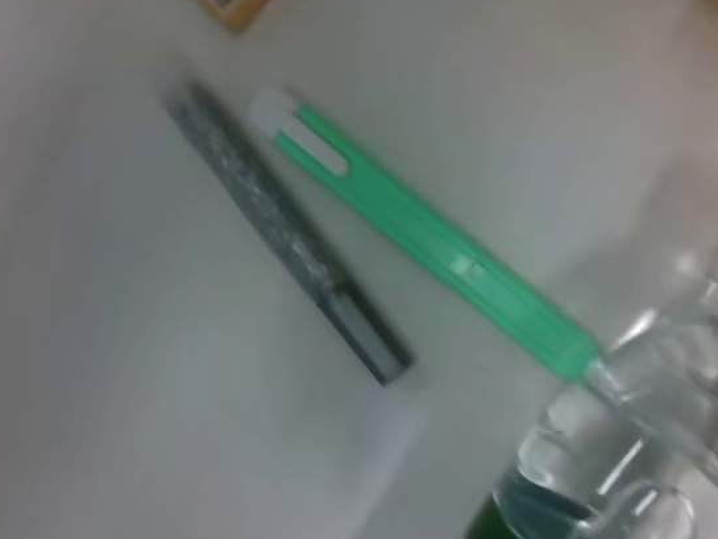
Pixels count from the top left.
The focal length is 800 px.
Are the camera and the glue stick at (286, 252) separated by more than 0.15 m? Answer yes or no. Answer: yes
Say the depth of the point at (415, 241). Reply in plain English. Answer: The z-distance from the camera to the point at (415, 241) is 0.23 m.
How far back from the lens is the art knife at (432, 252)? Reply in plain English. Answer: The distance between the camera and the art knife at (432, 252) comes out to 0.23 m.
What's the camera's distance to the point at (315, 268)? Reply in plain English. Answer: The camera is separated from the point at (315, 268) by 0.24 m.
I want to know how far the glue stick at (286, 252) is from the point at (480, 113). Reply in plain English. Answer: Between the glue stick at (286, 252) and the point at (480, 113), the distance is 0.07 m.
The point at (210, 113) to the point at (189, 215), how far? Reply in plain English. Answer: The distance of the point at (210, 113) from the point at (189, 215) is about 0.03 m.
